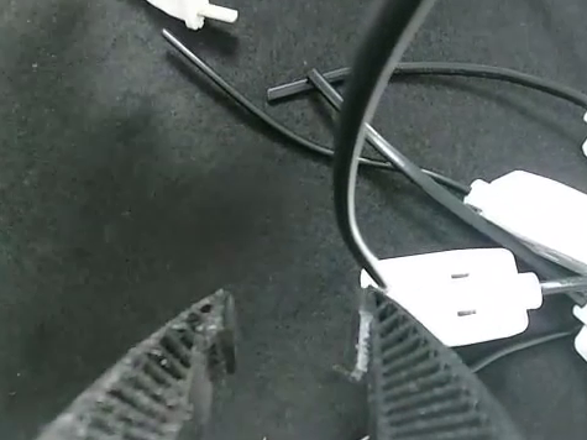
How far does the white socket at 468,298 lie from the point of view of this shot? A rough figure will do. Tell me briefly.
Answer: 174 millimeters or so.
Compute the norm of the vector from the white socket at 468,298 to point 429,141. A rough figure will do. Tell me briefly.
Answer: roughly 70 millimeters
Less than 470 millimeters from the camera: is that where point 335,114 is? Answer yes or no.
Answer: Yes.
does the camera sit more than 400 millimeters from point 408,62
Answer yes or no.
Answer: No.
Which one is more in the foreground, point 405,53 or point 198,207? Answer in a sentence.
Answer: Point 198,207 is in front.
Let me check the distance from point 413,78 to point 408,62. A rough figure will do. Tell me briefly.
Answer: Approximately 7 millimeters.
Distance, point 198,207 to point 85,121? A rough figure will do. Tell me briefly.
Answer: roughly 52 millimeters
distance from point 405,53 to point 335,114? A rough figure will do. Tell me briefly.
Answer: Just about 42 millimeters.
